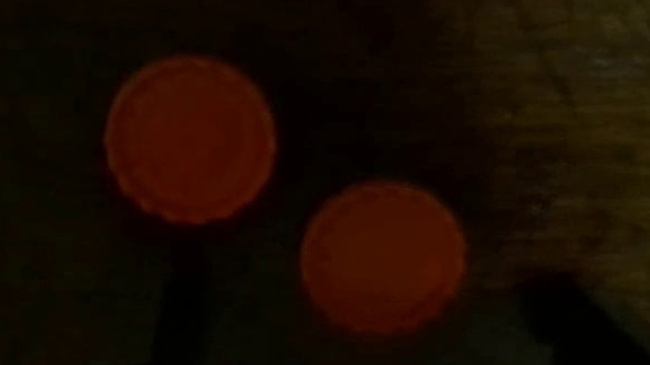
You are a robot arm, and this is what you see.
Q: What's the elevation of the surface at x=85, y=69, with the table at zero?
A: ~0.000 m.
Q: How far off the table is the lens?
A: ~0.145 m.
